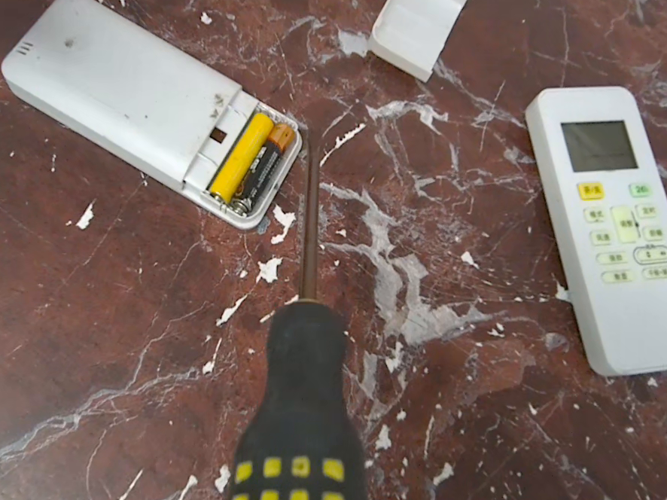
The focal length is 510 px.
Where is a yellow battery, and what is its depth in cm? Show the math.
Position in the image: (258, 129)
Edges: (217, 198), (265, 114)
Apparent span = sqrt((265 - 217)**2 + (198 - 114)**2) = 97 px
Physical span ~ 4.3 cm
Depth = focal length * physical span / apparent span = 510 * 4.3 / 97 = 22.6 cm
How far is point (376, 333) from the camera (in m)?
0.23
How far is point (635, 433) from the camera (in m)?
0.23
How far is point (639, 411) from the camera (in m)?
0.23
